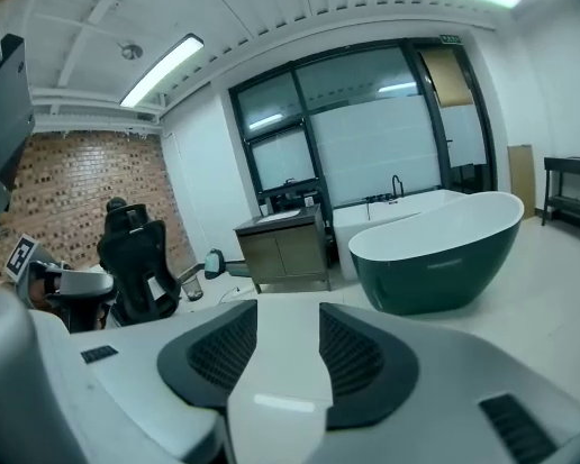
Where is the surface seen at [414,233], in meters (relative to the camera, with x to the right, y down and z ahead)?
(0.991, 0.022, 1.182)

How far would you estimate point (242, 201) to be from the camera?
2.09 meters

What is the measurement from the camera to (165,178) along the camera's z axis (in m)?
2.27

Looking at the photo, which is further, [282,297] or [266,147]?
[266,147]

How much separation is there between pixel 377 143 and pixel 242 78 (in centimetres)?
196.4

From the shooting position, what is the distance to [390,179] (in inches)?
72.91

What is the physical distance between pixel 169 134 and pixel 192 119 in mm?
553

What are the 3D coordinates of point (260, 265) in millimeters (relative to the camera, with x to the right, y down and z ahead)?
(-281, 321, 1586)

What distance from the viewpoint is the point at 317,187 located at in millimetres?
2060

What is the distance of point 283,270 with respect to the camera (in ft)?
5.03

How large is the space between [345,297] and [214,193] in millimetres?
2015

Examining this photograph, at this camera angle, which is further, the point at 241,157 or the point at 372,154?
the point at 241,157

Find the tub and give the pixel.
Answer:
(434, 249)

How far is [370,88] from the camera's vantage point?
1.54m

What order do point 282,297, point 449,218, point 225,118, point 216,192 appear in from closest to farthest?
point 449,218 < point 282,297 < point 225,118 < point 216,192

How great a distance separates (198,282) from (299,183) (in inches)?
69.75

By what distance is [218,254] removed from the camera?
2399 millimetres

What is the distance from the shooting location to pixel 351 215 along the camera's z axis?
1.92 metres
